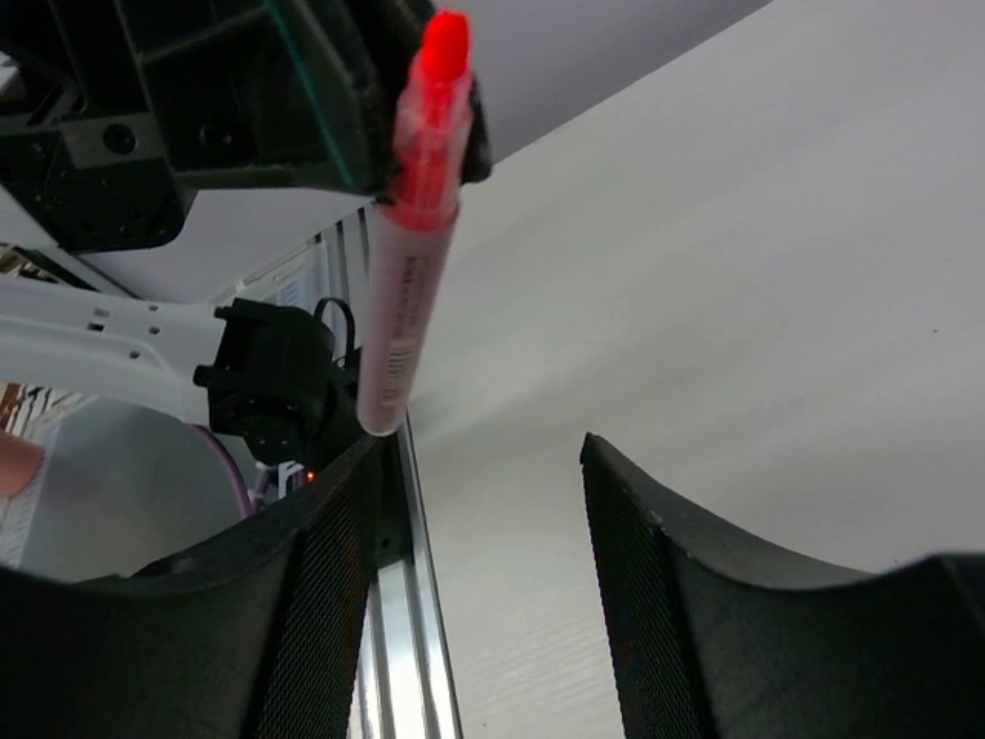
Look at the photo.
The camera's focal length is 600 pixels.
Figure out the distance from the fingertips to the pink pen. Tell me briefly.
Answer:
Distance from the fingertips to the pink pen: 8 cm.
